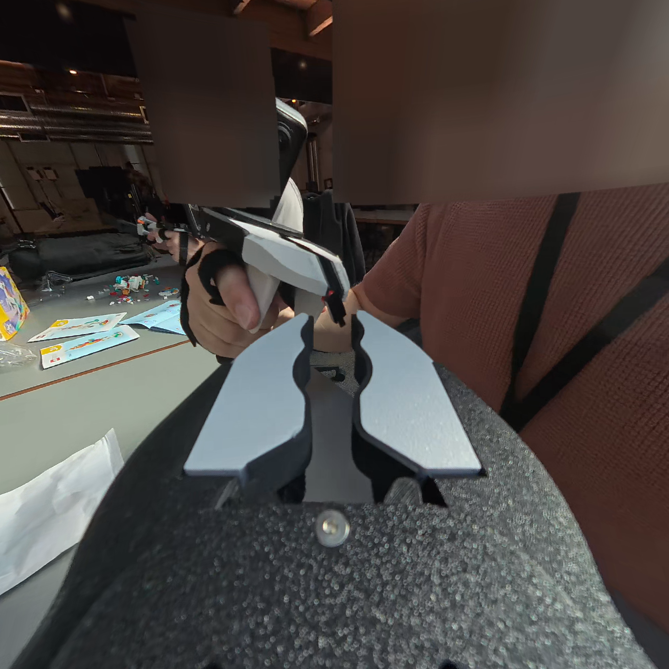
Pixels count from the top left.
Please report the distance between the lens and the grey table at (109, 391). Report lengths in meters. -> 0.498
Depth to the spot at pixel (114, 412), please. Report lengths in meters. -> 0.447
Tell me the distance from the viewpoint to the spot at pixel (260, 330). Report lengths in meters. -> 0.223
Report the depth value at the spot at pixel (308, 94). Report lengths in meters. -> 4.685
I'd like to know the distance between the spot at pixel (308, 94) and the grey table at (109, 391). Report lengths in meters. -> 5.868
